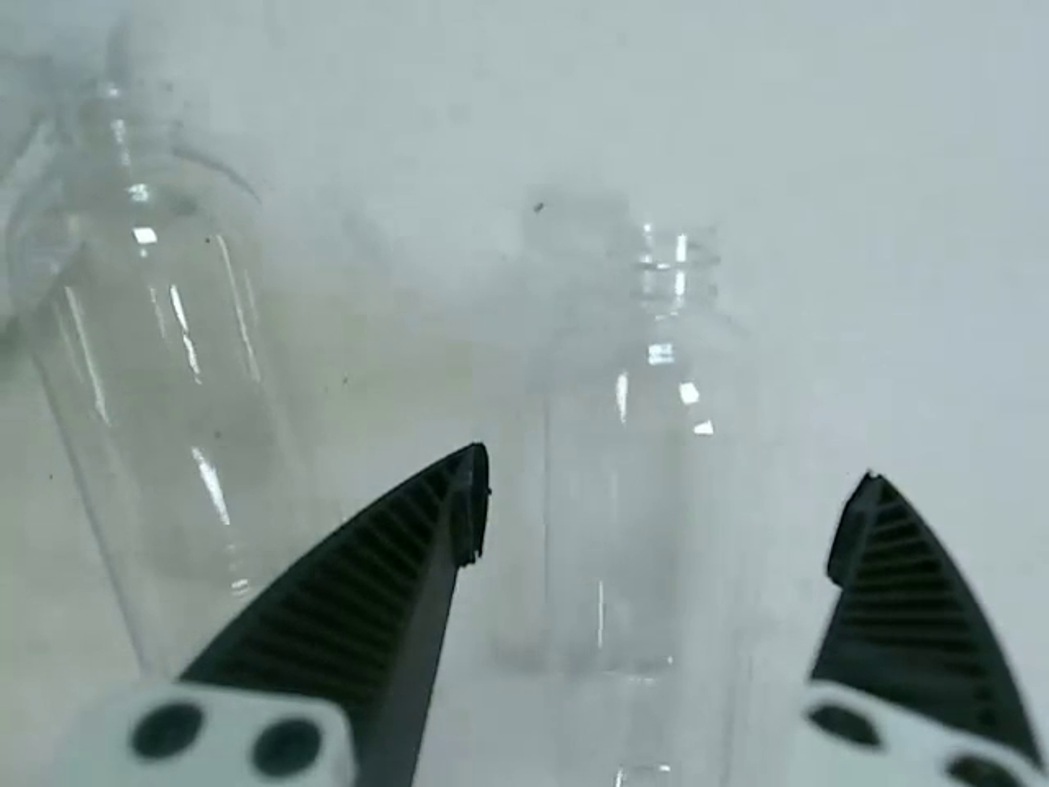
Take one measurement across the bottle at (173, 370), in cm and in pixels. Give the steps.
True size: about 4.6 cm
Edges: (49, 396), (266, 352)
Size in pixels = sqrt((266 - 49)^2 + (396 - 352)^2) = 221 px
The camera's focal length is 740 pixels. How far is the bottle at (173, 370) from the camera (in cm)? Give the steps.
Depth = focal length * true size / size in pixels = 740 * 4.6 / 221 = 15.4 cm
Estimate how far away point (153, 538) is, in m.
0.163
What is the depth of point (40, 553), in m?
0.163
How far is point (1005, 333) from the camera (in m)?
0.162
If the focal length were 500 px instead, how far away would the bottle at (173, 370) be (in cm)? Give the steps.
Depth = focal length * true size / size in pixels = 500 * 4.6 / 221 = 10.4 cm
